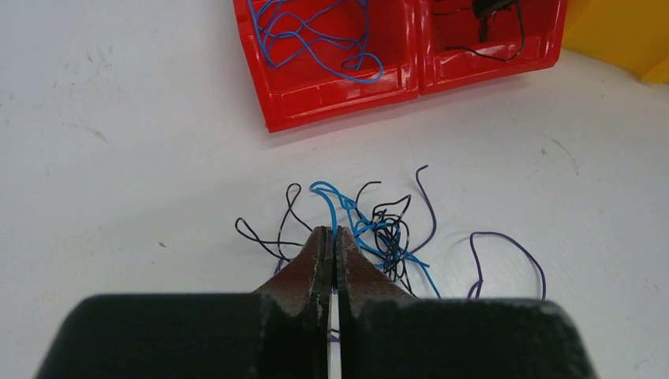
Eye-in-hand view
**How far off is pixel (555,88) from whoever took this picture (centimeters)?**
About 29.8 centimeters.

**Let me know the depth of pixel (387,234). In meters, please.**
About 0.249 meters.

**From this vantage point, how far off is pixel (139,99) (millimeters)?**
About 300 millimeters.

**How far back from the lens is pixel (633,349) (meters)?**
About 0.217 meters.

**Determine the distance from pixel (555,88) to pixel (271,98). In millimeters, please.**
About 251 millimeters.

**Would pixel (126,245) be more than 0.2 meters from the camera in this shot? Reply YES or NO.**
YES.

